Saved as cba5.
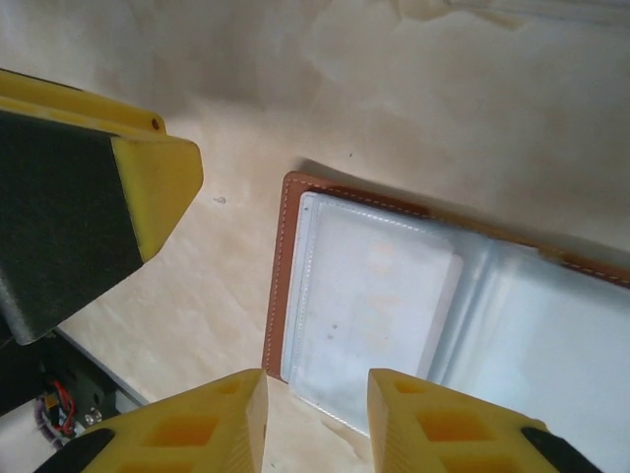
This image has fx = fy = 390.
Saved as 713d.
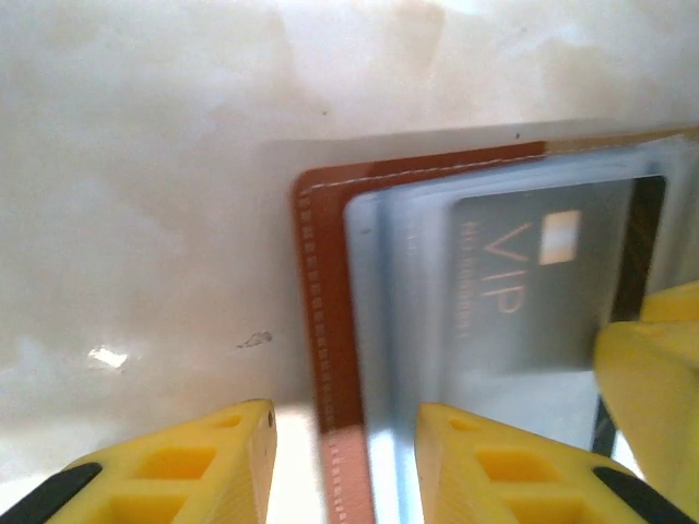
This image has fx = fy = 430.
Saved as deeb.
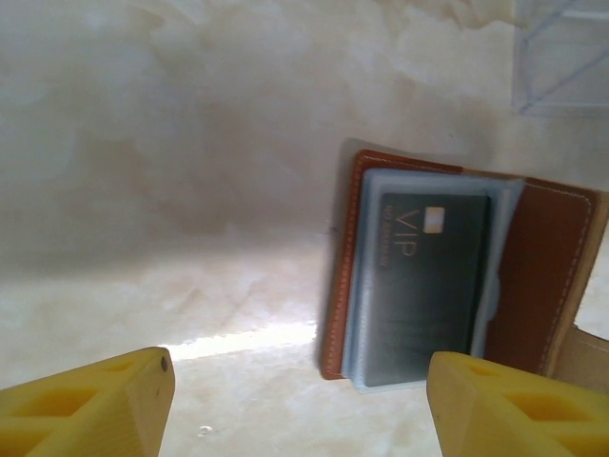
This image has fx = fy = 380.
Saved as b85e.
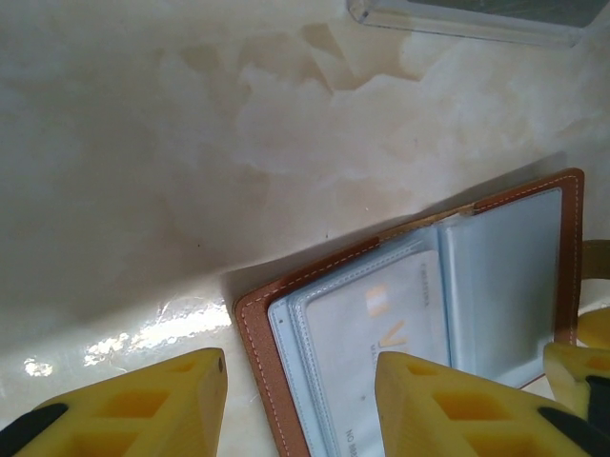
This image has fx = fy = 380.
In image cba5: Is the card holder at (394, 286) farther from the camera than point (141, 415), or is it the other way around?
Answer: the card holder at (394, 286)
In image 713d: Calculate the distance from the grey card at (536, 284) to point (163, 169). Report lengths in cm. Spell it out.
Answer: eight centimetres
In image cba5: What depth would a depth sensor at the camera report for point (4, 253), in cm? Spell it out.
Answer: nine centimetres
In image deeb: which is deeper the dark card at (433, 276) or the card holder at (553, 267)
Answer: the dark card
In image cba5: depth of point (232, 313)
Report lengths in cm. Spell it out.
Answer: twenty-one centimetres
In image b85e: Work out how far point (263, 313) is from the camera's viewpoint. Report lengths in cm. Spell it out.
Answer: twelve centimetres
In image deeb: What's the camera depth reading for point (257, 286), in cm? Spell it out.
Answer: sixteen centimetres
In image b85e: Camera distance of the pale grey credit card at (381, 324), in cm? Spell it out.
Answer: thirteen centimetres
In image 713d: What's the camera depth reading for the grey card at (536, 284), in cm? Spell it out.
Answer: nine centimetres
